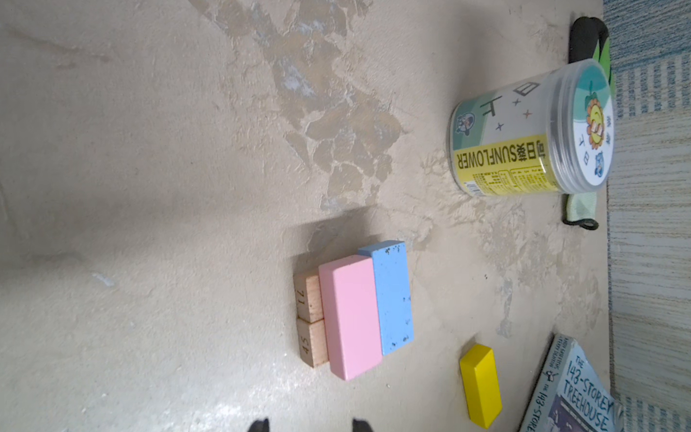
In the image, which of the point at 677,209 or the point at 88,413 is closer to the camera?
the point at 88,413

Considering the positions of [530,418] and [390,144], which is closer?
[390,144]

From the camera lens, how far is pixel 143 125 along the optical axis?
0.463 ft

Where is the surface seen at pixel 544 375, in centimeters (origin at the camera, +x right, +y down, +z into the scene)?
(22.5, 17.1, 39.5)

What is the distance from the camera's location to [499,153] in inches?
10.07

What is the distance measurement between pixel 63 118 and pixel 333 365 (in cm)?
17.2

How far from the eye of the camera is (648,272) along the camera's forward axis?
56.3 centimetres

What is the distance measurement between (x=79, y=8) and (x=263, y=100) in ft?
0.282

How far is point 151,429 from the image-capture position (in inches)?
5.61

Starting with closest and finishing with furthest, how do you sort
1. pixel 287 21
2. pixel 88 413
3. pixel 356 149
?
pixel 88 413
pixel 287 21
pixel 356 149

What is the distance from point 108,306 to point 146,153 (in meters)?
0.066

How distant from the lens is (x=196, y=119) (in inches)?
6.16

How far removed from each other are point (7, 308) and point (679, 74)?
75.2 centimetres

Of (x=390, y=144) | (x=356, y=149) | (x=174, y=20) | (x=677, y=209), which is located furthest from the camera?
(x=677, y=209)

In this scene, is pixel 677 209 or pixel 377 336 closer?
pixel 377 336

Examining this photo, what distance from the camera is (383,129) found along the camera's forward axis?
238 mm

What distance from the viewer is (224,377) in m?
0.165

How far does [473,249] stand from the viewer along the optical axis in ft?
1.028

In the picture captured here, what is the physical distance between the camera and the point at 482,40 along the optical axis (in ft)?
1.046

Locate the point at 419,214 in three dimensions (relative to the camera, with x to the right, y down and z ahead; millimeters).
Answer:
(56, -1, 264)

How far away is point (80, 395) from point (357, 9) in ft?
0.830

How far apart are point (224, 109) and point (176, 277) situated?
3.29 inches

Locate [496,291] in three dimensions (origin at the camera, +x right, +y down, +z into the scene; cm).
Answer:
(14.7, 7.0, 33.9)
